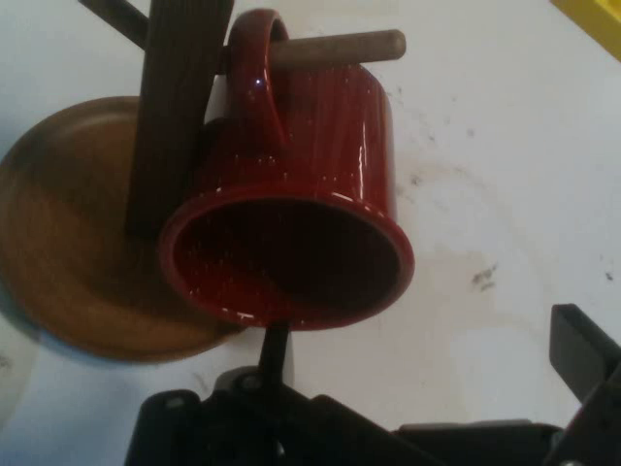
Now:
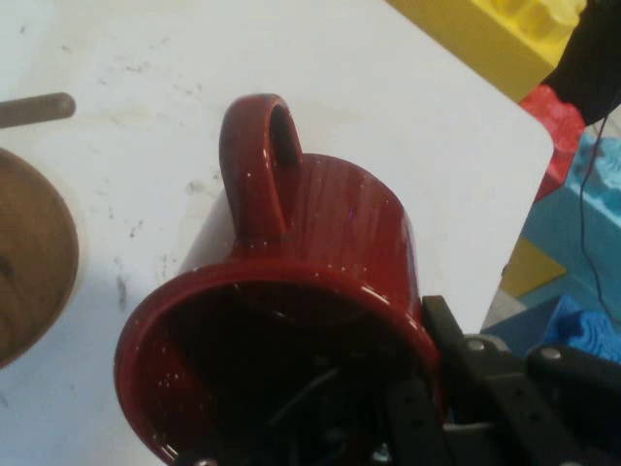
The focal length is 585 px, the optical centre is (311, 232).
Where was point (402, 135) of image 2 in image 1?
[603, 163]
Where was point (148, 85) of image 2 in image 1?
hidden
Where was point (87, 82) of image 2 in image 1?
hidden
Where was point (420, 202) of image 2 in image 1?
out of view
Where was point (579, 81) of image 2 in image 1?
out of view
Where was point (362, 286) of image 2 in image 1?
moved
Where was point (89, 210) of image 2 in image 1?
hidden
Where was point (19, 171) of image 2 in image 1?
hidden
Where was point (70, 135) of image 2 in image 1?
hidden
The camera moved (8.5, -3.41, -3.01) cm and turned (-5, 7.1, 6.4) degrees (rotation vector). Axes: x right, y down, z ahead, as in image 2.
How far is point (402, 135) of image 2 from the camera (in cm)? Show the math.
In image 1: (603, 163)
Lens distortion: small
Without the rotation = (603, 163) rotated by (5, -7.1, -6.4) degrees = (509, 88)
Shift in x = 509 − 402 = 107 px
Pixels from centre = 509 − 311 = 198 px
Depth = (focal length × move right − pixels from centre × move ahead) ÷ shift = (585 × 8.5 − 198 × (-3.01)) ÷ 107 = (4972.5 − (-595.98)) ÷ 107 = 5568.48 ÷ 107 = 52.0 cm
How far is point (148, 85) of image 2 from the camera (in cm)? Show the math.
In image 1: hidden, so can't triangulate
Estimated depth ≈ 44.3 cm
